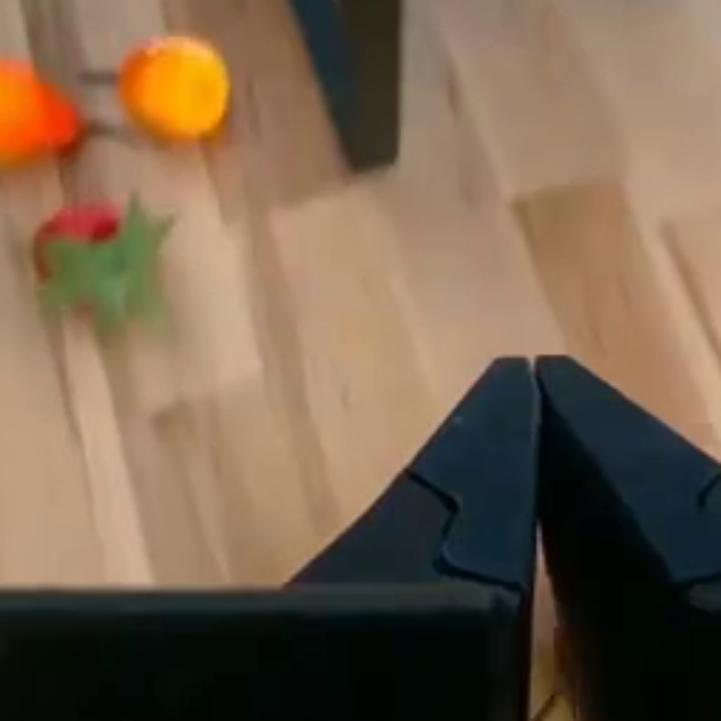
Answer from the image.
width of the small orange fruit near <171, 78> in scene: 3.3 centimetres
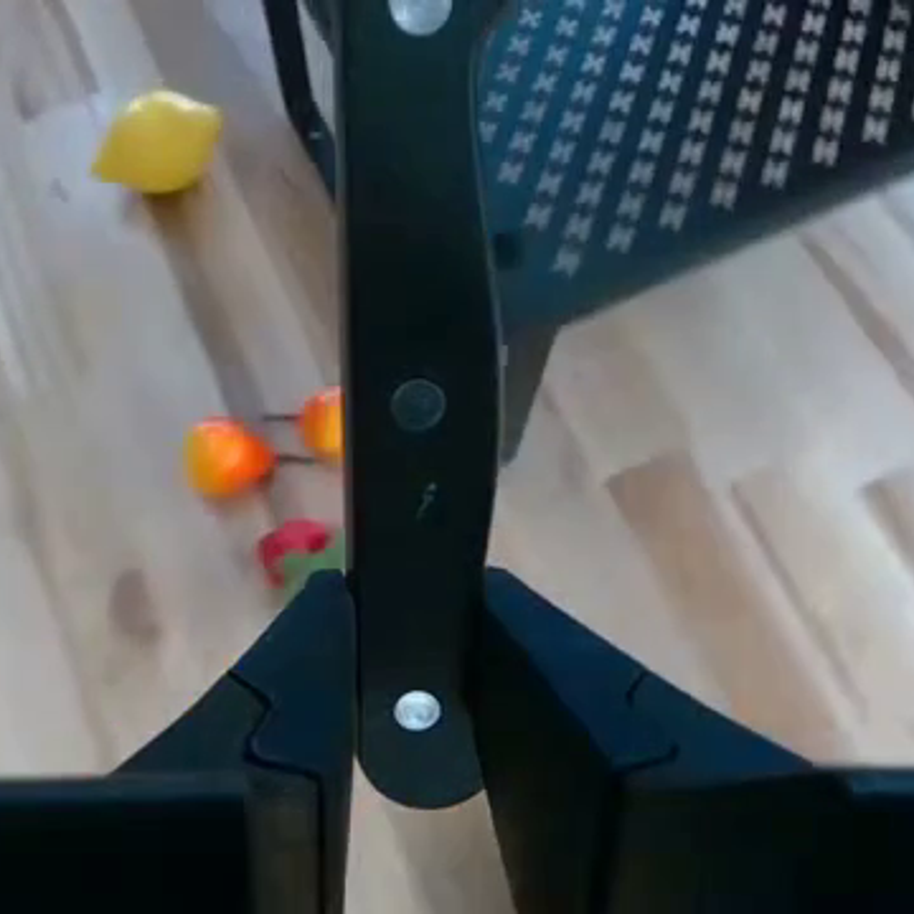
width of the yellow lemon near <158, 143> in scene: 4.6 centimetres
